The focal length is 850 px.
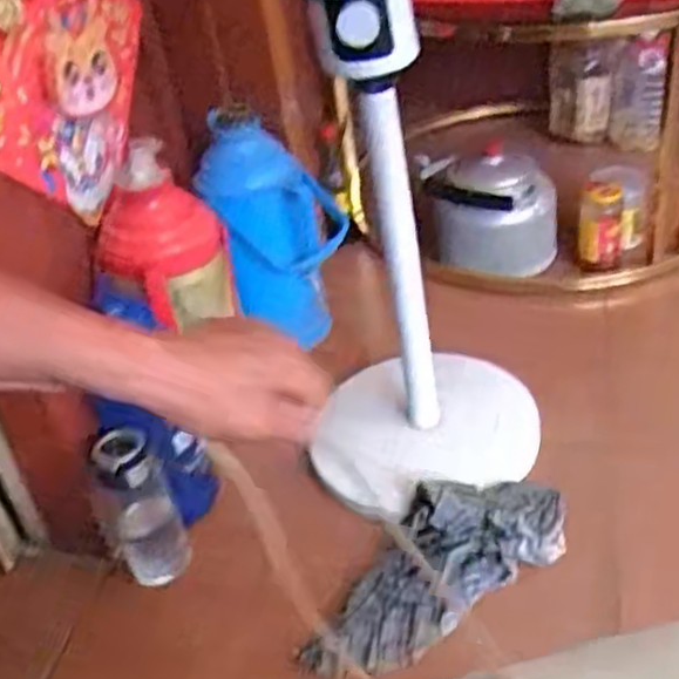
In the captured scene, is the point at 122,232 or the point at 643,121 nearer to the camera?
the point at 122,232

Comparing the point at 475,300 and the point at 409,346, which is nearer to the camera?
the point at 409,346

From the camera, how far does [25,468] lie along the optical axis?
990mm

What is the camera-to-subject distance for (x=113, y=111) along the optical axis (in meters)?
1.127

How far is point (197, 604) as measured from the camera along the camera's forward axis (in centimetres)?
106.3

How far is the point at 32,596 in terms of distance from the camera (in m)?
1.078

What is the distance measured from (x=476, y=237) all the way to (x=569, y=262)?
17.9 centimetres

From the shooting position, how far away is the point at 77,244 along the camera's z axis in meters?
1.098

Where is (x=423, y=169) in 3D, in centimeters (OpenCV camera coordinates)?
(13.7, -27.6, 136.2)

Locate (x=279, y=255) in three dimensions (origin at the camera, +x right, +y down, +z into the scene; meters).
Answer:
(-0.078, -0.116, 1.183)

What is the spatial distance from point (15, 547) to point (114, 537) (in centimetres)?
13.8

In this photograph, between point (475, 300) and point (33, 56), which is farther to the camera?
point (475, 300)

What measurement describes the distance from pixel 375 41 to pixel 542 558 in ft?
1.891

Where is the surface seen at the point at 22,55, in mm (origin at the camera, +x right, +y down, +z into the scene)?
(-333, -305, 961)

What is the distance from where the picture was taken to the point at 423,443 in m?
1.106

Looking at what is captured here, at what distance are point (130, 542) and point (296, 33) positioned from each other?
737 millimetres

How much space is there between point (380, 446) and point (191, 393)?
62.8 cm

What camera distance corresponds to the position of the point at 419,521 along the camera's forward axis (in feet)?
3.325

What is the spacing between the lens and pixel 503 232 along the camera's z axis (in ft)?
4.392

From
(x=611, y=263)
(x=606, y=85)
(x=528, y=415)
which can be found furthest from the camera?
(x=606, y=85)

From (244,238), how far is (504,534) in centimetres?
52.4

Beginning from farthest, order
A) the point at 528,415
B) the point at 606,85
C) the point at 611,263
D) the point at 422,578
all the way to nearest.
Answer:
the point at 606,85, the point at 611,263, the point at 528,415, the point at 422,578

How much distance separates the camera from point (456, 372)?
3.943ft
